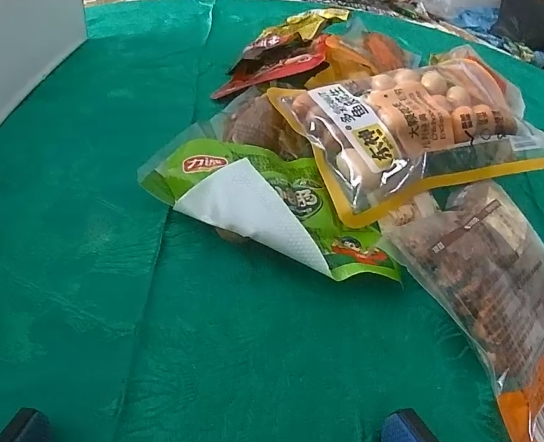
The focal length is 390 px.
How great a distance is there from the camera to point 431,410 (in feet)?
0.381

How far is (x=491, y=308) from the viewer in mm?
131

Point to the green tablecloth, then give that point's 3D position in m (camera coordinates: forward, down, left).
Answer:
[209,372], at (0.118, 0.048, 0.019)

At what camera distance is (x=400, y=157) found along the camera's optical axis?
6.70 inches

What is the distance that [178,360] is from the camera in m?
0.119

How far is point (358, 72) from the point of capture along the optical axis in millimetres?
263

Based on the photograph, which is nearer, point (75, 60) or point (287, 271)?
point (287, 271)

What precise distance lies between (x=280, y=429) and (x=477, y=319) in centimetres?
8.3

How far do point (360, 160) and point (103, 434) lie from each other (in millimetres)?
145

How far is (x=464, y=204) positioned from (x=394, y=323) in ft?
0.215

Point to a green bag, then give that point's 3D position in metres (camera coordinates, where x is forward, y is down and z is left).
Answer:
[273, 194], at (0.150, -0.010, -0.001)

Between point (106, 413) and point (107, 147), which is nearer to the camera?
point (106, 413)

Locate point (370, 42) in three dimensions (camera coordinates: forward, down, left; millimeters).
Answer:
(344, -175, -98)

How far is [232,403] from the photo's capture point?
11.1 cm

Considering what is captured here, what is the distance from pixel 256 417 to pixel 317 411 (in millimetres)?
20

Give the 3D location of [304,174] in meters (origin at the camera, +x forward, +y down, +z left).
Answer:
(0.171, -0.020, -0.014)

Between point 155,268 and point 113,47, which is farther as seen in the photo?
point 113,47

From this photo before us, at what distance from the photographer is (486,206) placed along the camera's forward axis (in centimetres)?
15.8

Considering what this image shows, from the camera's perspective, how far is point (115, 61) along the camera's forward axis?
316 millimetres
